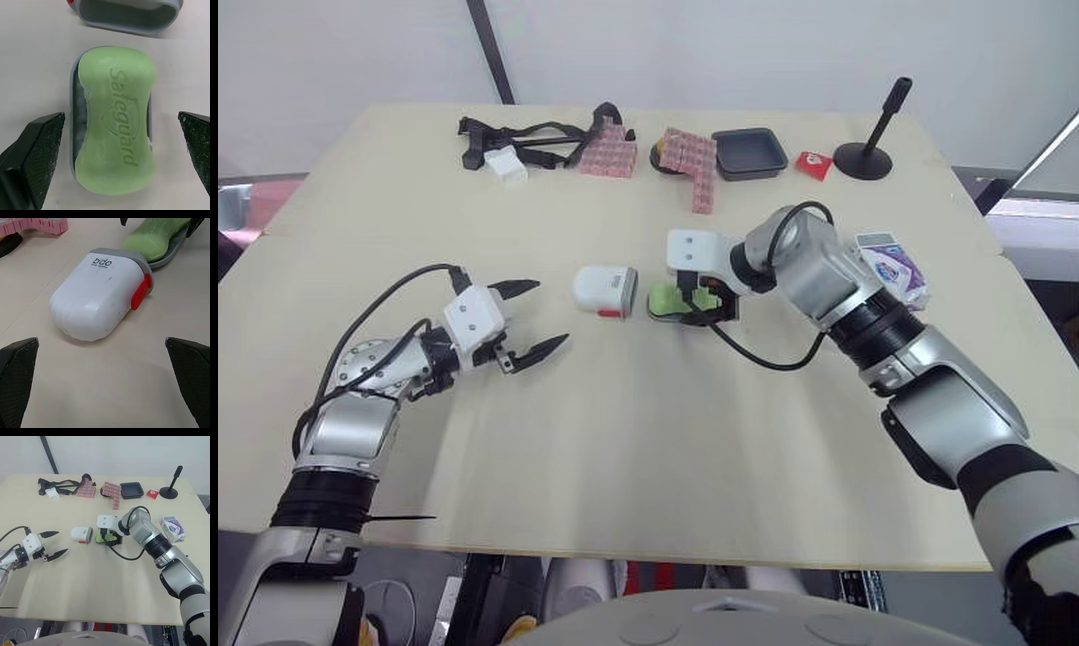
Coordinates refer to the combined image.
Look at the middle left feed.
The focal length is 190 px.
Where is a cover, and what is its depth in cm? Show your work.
Pixel: (98, 292)
Opposite edges: (65, 333), (138, 253)
Size in pixels = sqrt((138 - 65)**2 + (333 - 253)**2) = 108 px
Actual size ~ 9.0 cm
Distance = focal length * actual size / size in pixels = 190 * 9.0 / 108 = 15.8 cm
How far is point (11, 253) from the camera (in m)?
0.344
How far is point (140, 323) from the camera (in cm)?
16.0
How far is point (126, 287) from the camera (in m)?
0.147
